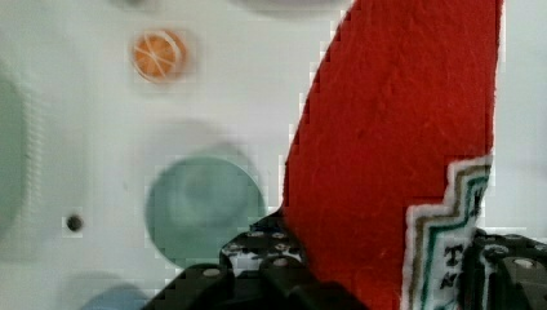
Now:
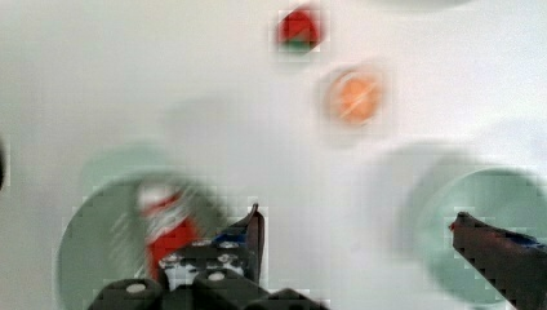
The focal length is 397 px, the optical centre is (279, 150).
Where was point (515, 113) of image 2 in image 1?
out of view
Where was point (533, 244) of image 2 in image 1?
on the gripper
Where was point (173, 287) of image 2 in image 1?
on the gripper
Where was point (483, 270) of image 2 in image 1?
on the gripper
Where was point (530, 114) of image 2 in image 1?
out of view
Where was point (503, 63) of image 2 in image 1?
out of view
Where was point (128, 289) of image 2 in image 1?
on the gripper
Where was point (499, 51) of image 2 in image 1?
out of view
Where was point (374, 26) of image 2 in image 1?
out of view
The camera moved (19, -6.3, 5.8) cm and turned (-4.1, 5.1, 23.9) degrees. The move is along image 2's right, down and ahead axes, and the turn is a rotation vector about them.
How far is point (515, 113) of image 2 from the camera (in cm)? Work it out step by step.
Match in image 1: out of view, so can't triangulate
Depth ≈ 39.6 cm
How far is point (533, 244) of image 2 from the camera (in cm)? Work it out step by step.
Match in image 1: it moves with the camera, so can't triangulate
Depth ≈ 12.6 cm
